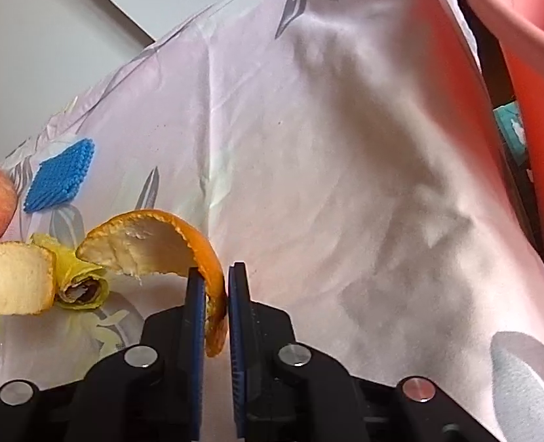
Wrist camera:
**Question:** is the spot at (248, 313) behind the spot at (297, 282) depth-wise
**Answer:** Nope.

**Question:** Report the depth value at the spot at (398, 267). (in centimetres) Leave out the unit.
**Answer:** 12.2

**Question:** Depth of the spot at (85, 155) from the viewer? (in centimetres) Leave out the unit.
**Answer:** 29.6

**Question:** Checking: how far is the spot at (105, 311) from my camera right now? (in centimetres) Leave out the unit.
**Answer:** 20.4

